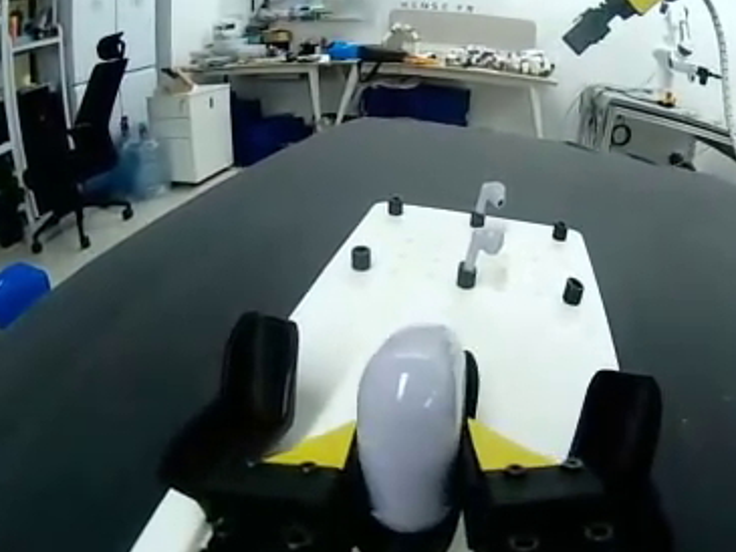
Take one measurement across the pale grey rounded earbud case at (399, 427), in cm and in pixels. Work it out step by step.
True span ≈ 2.4 cm
Edges: (358, 425), (461, 430)
Span in pixels = √((461 − 358)² + (430 − 425)²) = 103 px
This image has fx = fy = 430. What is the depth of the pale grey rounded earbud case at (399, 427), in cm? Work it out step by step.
Depth = focal length × true span / span in pixels = 430 × 2.4 / 103 = 10.0 cm
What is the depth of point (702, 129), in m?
1.827
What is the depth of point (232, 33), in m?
2.862
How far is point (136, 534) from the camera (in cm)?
9.9
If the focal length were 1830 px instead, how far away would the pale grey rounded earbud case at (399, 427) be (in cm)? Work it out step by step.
Depth = focal length × true span / span in pixels = 1830 × 2.4 / 103 = 42.6 cm
